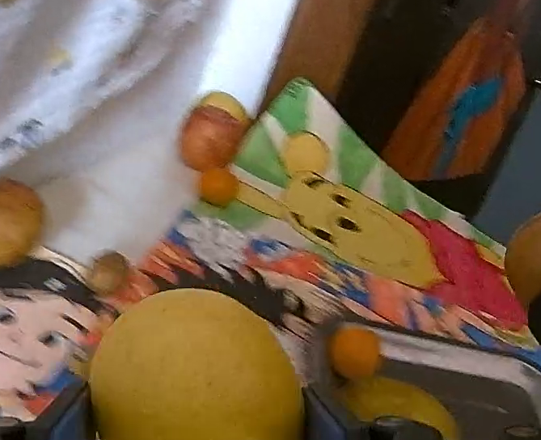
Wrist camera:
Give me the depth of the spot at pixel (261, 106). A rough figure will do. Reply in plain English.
I'd estimate 66 cm.
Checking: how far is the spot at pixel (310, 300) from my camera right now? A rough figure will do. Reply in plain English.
Depth: 44 cm.
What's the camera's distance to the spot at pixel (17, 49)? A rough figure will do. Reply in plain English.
30 cm from the camera.
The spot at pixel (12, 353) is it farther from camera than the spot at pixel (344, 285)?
No
